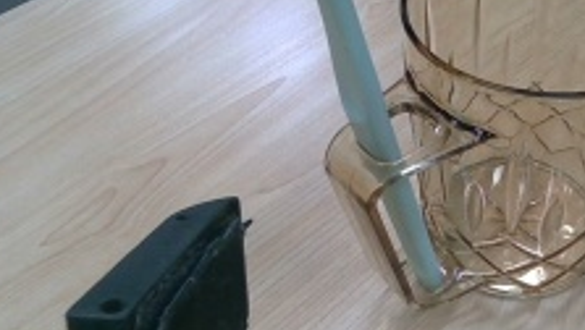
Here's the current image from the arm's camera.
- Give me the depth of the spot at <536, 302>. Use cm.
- Measured from the camera, the spot at <536, 302> is 18.8 cm away.
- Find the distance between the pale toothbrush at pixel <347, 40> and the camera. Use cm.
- The pale toothbrush at pixel <347, 40> sits 11.3 cm from the camera.
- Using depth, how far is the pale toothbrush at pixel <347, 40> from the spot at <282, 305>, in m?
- Measured in 3D, the distance from the pale toothbrush at pixel <347, 40> to the spot at <282, 305> is 0.125 m.
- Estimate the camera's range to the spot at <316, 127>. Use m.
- From where the picture was taken, the spot at <316, 127> is about 0.271 m away.
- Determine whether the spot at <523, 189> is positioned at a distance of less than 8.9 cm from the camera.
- No
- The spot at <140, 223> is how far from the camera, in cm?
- Relative to the camera, the spot at <140, 223> sits at a depth of 25.3 cm.
